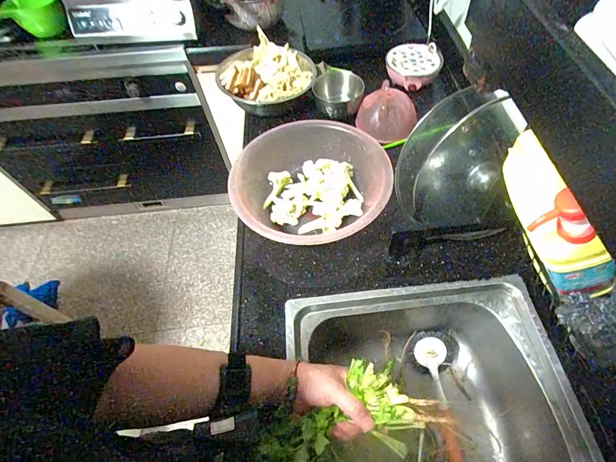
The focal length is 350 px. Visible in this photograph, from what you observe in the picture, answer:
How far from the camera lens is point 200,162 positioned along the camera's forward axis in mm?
1574

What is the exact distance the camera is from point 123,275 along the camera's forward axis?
1.64m

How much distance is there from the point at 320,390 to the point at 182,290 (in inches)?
49.39

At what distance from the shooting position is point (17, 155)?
148.0 centimetres

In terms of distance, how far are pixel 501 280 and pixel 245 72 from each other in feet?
2.49

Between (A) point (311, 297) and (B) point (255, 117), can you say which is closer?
(A) point (311, 297)

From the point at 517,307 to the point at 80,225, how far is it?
190.5 centimetres

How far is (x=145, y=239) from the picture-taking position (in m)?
1.75

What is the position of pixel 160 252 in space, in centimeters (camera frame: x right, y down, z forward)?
(-68.0, 9.9, 168.7)

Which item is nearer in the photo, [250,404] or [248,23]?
[250,404]

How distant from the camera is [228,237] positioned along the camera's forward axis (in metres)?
1.67

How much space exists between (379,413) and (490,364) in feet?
1.34

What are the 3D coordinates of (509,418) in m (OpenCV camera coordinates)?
(0.393, 0.366, 0.640)

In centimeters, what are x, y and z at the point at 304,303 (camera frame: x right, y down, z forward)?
(-0.4, 12.7, 61.0)

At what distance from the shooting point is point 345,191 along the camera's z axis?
2.326 ft

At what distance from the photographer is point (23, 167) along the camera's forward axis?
5.015ft

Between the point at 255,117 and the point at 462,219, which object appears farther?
the point at 255,117

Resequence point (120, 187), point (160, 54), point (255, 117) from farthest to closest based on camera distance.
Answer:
point (120, 187)
point (160, 54)
point (255, 117)

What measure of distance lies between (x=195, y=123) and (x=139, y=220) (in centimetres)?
69.1

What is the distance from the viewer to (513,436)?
0.63 m

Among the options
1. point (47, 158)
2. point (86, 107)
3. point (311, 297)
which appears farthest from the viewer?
point (47, 158)

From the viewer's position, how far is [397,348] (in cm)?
72.3

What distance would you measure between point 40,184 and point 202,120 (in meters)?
0.81
